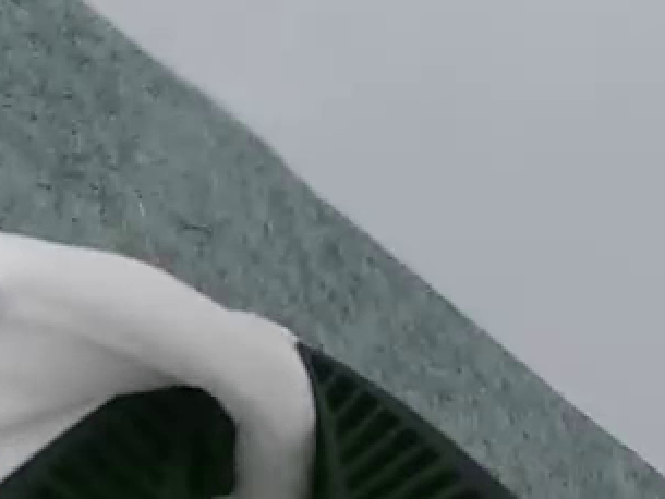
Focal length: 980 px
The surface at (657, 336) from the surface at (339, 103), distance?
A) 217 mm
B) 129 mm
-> B)
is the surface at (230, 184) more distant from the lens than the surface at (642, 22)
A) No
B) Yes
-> B)
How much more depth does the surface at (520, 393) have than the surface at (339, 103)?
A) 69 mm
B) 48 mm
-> B)
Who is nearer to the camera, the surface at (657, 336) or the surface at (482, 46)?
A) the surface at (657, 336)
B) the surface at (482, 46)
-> B)
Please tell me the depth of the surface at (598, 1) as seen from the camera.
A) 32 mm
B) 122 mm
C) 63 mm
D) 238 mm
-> D)
